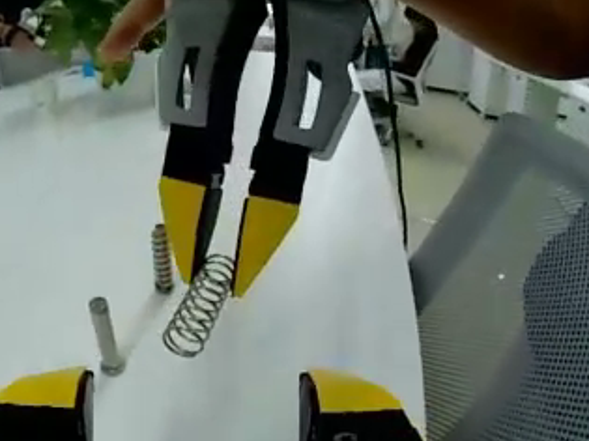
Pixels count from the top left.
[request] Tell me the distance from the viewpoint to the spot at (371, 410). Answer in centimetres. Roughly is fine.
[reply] Its depth is about 9 centimetres.
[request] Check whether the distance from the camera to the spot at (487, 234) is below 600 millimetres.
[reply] yes
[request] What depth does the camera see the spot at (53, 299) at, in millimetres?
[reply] Looks like 266 millimetres.
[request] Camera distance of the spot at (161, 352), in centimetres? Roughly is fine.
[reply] Maybe 24 centimetres.
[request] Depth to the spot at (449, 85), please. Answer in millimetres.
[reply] It's about 4972 millimetres away.
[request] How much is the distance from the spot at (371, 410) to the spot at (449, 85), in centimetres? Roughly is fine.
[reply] 566 centimetres or so.
